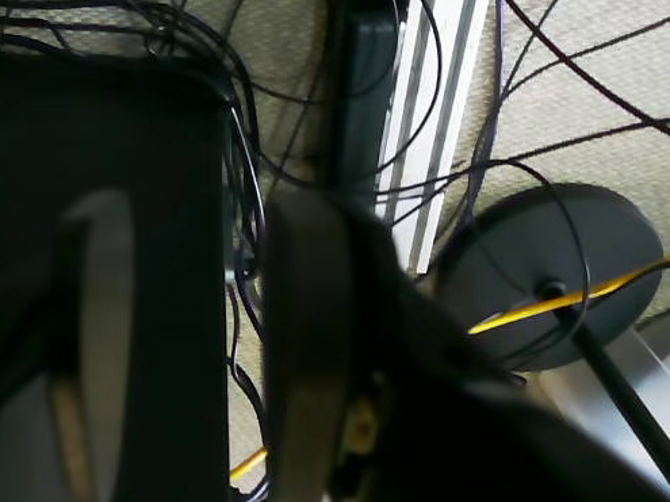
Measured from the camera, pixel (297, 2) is 60.5 centimetres away.
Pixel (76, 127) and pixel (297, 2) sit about 21.9 centimetres from each other.
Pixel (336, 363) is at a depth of 9.3 centimetres.
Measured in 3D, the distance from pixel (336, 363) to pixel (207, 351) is 23.4 centimetres.
